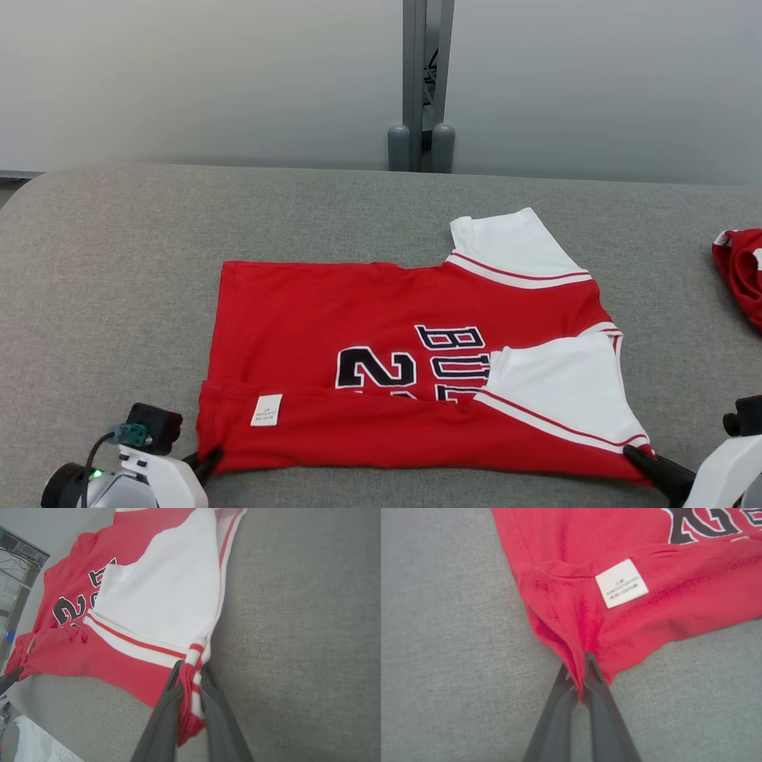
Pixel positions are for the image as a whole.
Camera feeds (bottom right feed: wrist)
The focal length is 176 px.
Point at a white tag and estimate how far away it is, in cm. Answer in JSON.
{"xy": [622, 582], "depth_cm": 12.1}
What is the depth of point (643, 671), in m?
0.114
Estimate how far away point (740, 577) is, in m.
0.131
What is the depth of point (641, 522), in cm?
14.0
